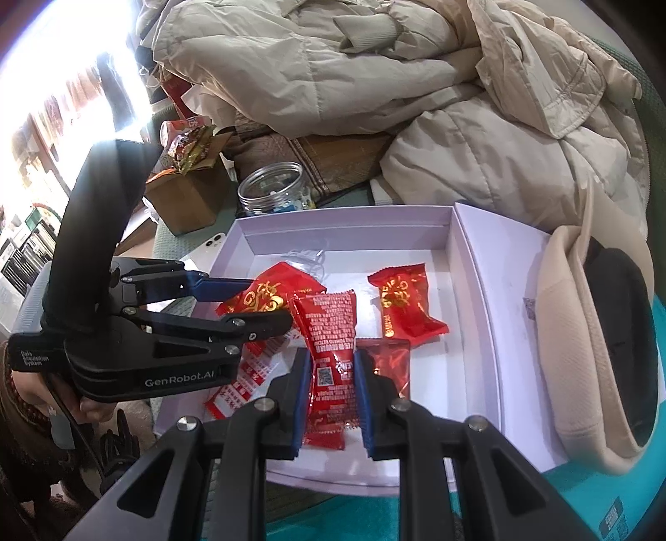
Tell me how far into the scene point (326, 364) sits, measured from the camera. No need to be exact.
5 inches
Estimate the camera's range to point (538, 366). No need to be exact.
5 inches
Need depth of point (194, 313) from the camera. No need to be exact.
7 inches
